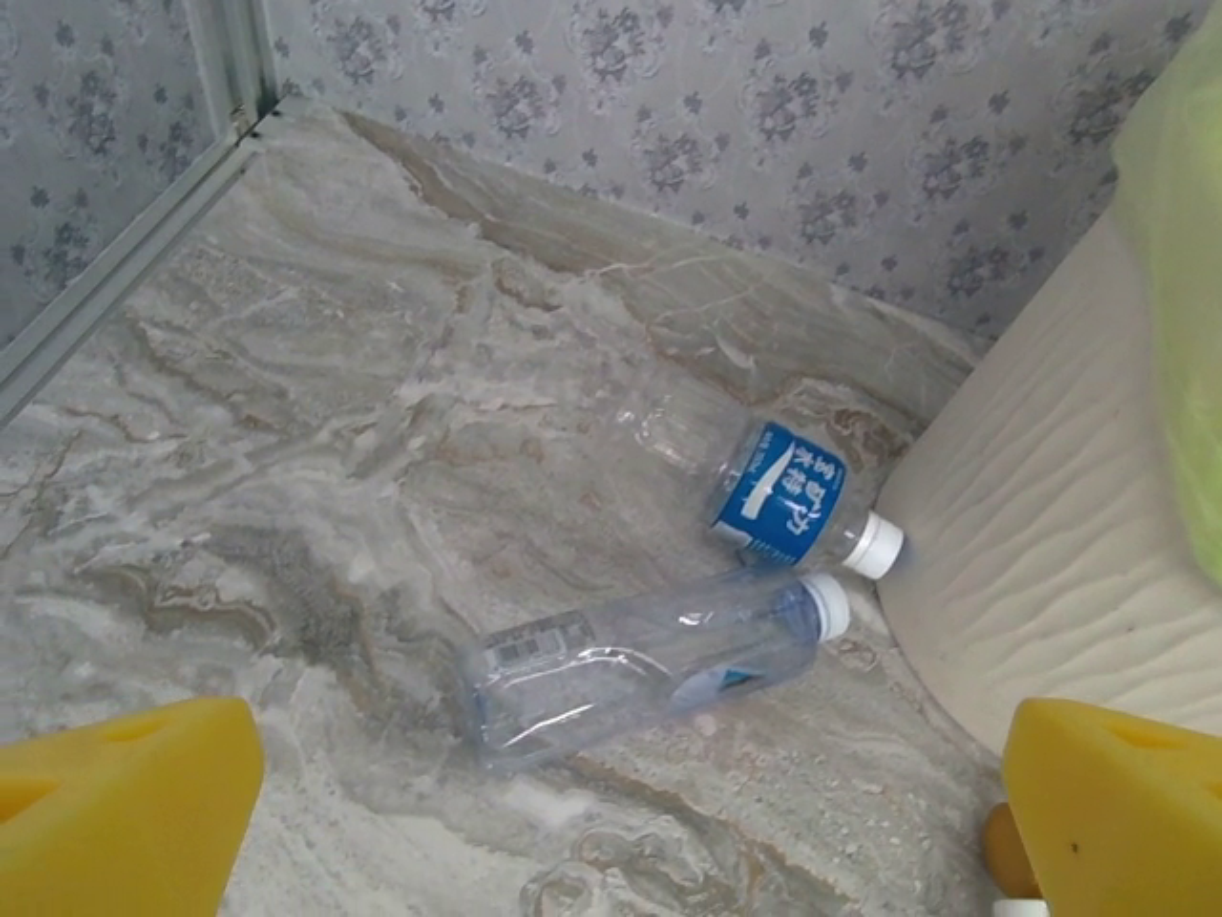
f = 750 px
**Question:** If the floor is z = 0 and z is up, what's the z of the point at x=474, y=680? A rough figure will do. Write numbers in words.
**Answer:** Two inches

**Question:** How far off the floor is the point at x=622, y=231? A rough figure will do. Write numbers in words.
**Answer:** Zero inches

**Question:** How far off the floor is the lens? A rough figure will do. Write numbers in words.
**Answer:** Thirteen inches

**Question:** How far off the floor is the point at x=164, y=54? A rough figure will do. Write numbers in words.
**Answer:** One inch

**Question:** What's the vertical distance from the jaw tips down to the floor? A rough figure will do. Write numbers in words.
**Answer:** Ten inches

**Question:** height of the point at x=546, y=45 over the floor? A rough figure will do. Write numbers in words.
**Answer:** Three inches

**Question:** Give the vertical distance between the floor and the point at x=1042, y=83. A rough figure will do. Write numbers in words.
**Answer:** Six inches

